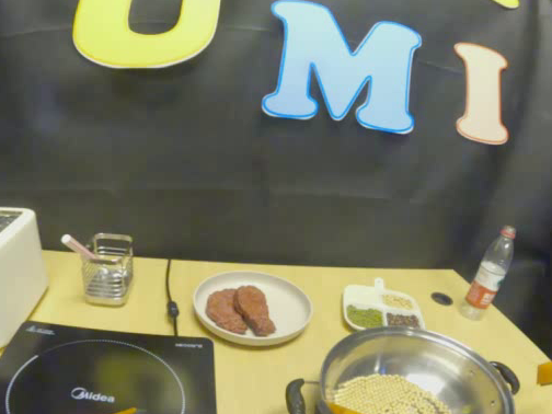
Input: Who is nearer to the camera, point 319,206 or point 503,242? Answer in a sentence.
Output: Point 503,242 is closest.
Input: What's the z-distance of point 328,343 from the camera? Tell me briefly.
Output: Maybe 54.0 cm.
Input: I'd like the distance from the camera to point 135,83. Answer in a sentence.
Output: The depth is 64.5 cm.
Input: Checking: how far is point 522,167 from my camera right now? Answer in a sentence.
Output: It's 90.4 cm away.
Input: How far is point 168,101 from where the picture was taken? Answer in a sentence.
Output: Its depth is about 67.4 cm.
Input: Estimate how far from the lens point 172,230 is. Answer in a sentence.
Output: The camera is 76.4 cm from point 172,230.
